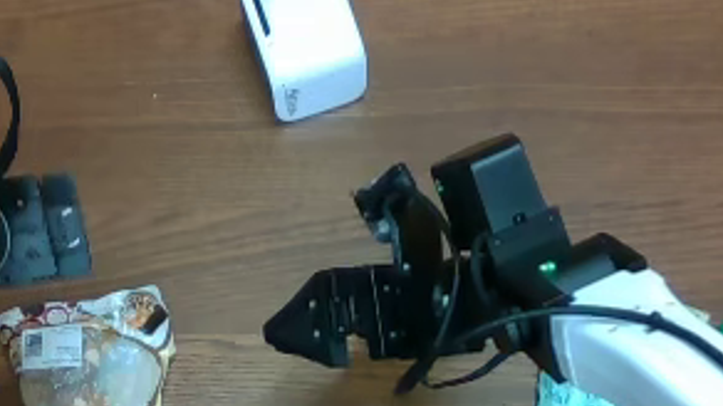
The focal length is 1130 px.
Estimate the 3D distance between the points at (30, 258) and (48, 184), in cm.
5.6
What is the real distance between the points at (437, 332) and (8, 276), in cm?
28.1
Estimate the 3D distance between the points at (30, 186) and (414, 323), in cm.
26.5
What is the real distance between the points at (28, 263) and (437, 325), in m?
0.268
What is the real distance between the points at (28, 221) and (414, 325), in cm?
26.2
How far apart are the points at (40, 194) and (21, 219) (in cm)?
2.0
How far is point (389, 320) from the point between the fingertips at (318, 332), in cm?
10.5
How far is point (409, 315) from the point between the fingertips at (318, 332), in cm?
11.1
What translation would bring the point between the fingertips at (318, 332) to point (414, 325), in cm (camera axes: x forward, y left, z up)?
-9.2, -6.5, 0.3
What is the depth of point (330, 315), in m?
0.757
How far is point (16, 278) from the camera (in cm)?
70.1
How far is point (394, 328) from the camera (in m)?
0.769
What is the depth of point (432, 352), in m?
0.798
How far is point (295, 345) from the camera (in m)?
0.800
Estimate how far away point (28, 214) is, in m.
0.700
